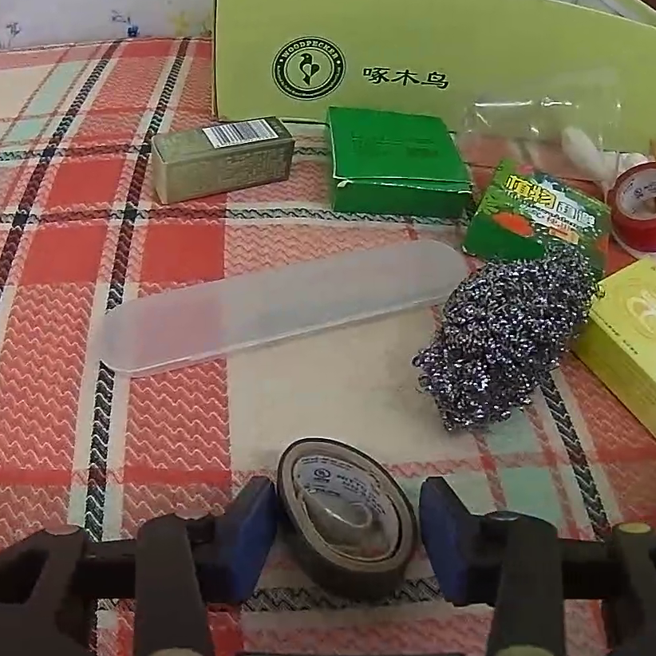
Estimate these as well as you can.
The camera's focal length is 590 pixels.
- Trimming one side off the image so that the steel scourer near [503, 333] is cut out, which side goes, the left or right?
[1] left
[2] right
- [2]
- If y grows downward from the top of the photo, does the steel scourer near [503, 333] have a bigger y than the black tape roll near [345, 525]?
[1] no
[2] yes
- [1]
- Which way would a fan aimed from the black tape roll near [345, 525] at the steel scourer near [503, 333] push the air, right or left as seen by the camera?
[1] left
[2] right
- [2]
